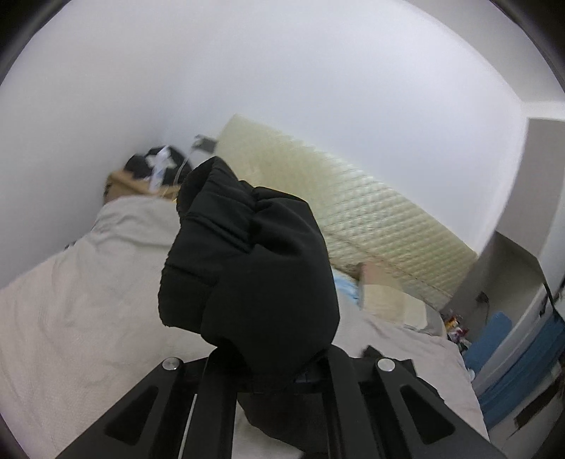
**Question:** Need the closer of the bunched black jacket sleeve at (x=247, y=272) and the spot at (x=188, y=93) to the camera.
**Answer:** the bunched black jacket sleeve at (x=247, y=272)

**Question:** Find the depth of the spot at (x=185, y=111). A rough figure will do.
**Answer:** approximately 106 cm

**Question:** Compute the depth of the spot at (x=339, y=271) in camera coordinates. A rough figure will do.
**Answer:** approximately 116 cm

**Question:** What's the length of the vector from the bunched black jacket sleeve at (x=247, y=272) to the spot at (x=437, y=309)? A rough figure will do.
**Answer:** approximately 158 cm

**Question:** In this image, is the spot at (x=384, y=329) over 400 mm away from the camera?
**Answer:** yep

